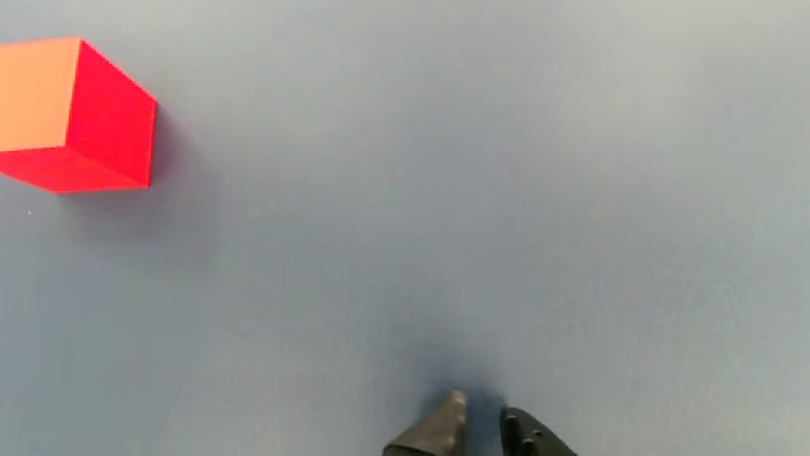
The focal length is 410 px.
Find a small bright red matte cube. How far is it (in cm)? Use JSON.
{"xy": [56, 118], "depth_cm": 11.4}
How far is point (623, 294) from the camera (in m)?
0.130
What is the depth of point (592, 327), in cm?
12.9
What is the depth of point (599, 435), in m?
0.124
